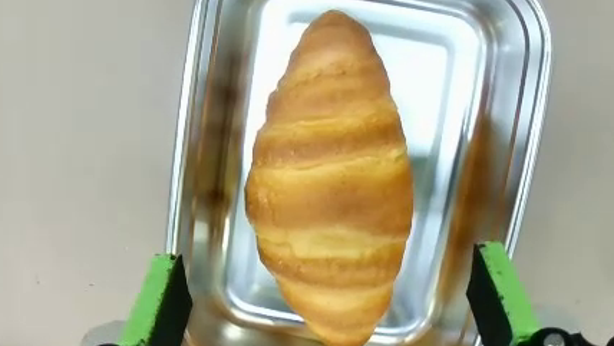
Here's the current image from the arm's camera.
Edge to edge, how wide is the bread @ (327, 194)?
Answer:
6.1cm
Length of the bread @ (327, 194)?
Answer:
11.9cm
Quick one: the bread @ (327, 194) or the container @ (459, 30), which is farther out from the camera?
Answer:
The container
